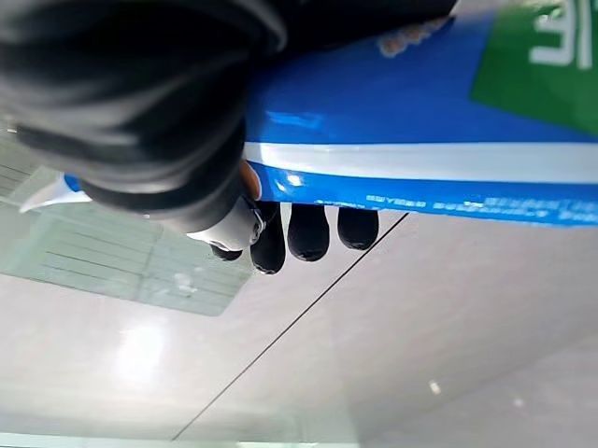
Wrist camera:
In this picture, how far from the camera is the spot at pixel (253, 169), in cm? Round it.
8 centimeters
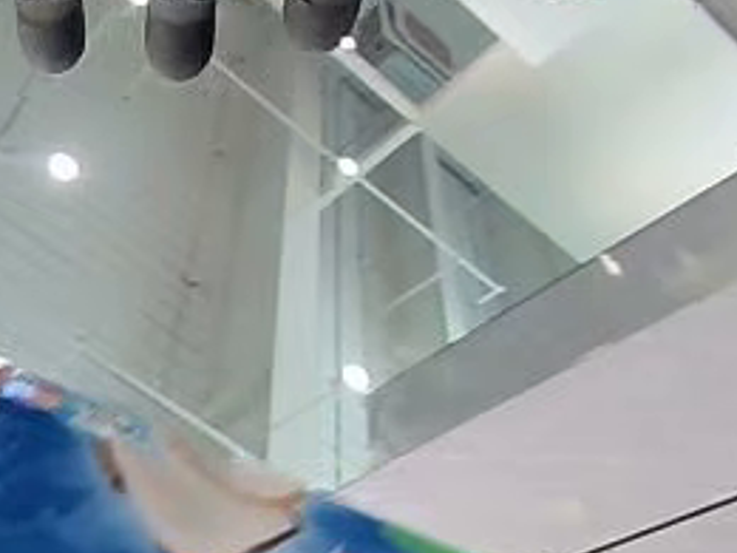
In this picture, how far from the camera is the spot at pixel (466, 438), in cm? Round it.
85 centimeters
